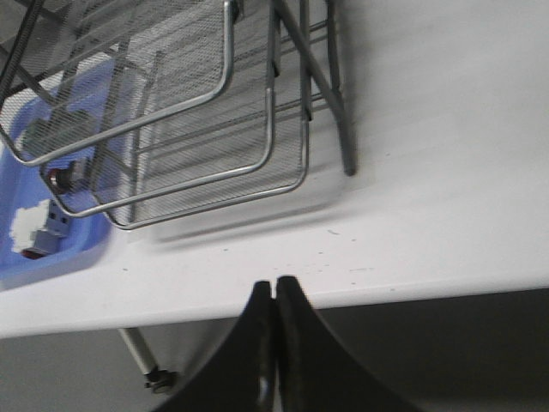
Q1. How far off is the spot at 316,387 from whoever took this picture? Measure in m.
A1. 0.07m, roughly.

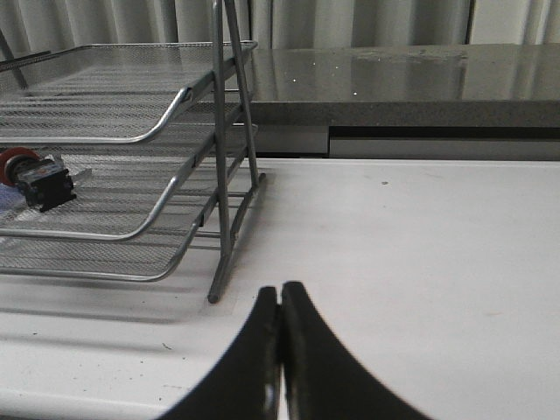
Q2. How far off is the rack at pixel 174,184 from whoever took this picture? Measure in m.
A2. 0.33m, roughly.

